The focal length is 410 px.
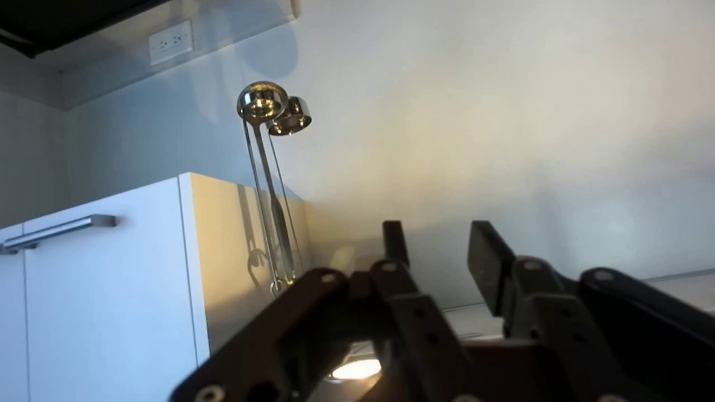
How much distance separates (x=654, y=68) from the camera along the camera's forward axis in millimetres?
683

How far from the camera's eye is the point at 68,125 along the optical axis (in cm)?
110.2

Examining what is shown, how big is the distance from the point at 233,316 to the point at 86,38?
90.5cm

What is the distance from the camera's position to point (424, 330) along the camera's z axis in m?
0.091

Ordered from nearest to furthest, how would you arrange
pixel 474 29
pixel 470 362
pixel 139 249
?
pixel 470 362, pixel 139 249, pixel 474 29

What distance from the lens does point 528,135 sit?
728 mm

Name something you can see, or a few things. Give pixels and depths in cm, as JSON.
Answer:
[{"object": "bright oval lamp", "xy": [357, 370], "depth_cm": 35.0}]

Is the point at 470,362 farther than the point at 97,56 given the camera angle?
No

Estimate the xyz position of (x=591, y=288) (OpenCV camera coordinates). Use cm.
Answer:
(6.7, 2.5, 11.8)

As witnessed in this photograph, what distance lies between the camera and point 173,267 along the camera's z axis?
51.8cm

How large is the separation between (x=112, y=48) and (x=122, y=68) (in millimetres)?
62

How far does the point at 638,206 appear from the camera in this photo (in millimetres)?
662

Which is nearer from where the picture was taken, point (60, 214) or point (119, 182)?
point (60, 214)

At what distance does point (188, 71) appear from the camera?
992 mm

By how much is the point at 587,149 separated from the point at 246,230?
579 mm

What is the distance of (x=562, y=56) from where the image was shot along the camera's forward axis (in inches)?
28.72

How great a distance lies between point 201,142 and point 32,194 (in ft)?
1.498

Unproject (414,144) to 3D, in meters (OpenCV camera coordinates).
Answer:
(0.105, -0.111, 0.787)
